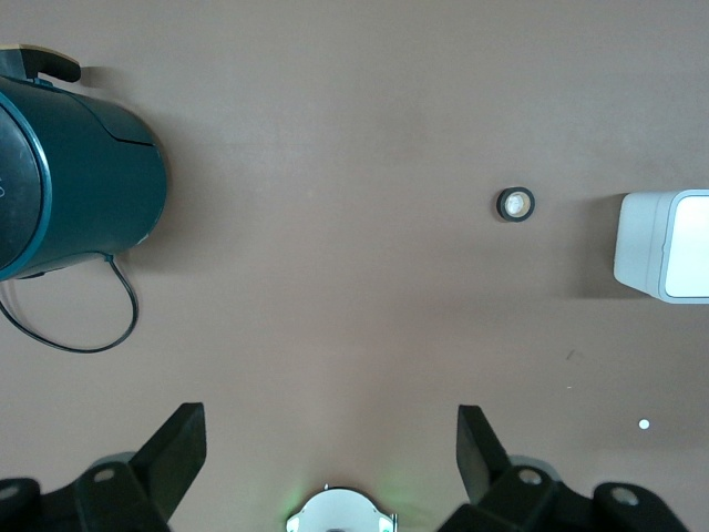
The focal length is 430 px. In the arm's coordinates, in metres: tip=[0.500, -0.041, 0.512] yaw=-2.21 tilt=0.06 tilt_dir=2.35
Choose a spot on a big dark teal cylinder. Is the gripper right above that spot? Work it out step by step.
Big dark teal cylinder: at (67, 183)
Going straight down, the gripper lands at: (354, 261)
Gap right in the picture ≈ -0.287 m
Gap up in the picture ≈ 0.116 m
Picture right, in the arm's axes = (cos(yaw), sin(yaw)) = (cos(-2.21), sin(-2.21)) = (-0.597, -0.803)
Picture up, in the arm's axes = (-sin(yaw), cos(yaw)) = (0.803, -0.597)
Move = gap right * picture right + gap up * picture up = -0.287 * (-0.597, -0.803) + 0.116 * (0.803, -0.597) = (0.264, 0.161) m
New position = tip + move = (0.500, -0.041) + (0.264, 0.161) = (0.764, 0.120) m
Distance to move = sqrt(0.264^2 + 0.161^2) = 0.309 m
Lined up (within 0.02 m)? 0.309 >= 0.02, so no
